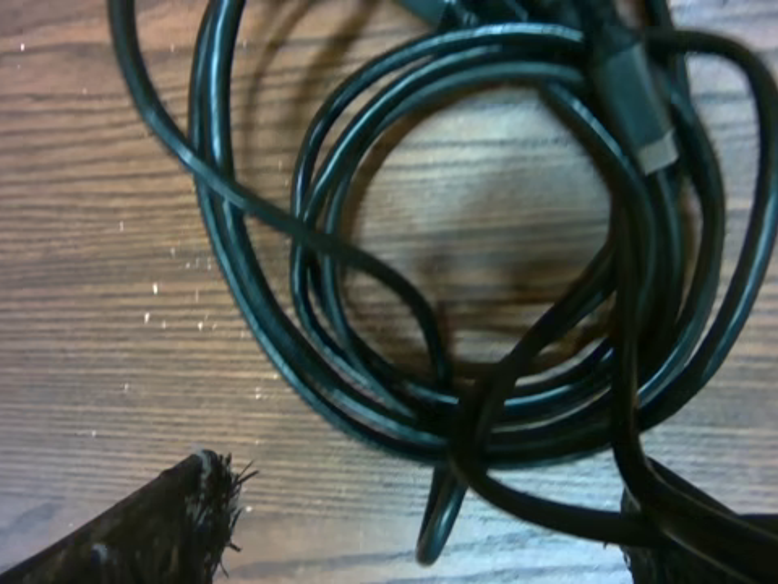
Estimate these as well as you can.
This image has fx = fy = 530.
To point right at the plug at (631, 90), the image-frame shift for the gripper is up.
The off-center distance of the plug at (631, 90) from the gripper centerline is 4.3 cm to the right.
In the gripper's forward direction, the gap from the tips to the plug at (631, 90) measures 5.0 cm.
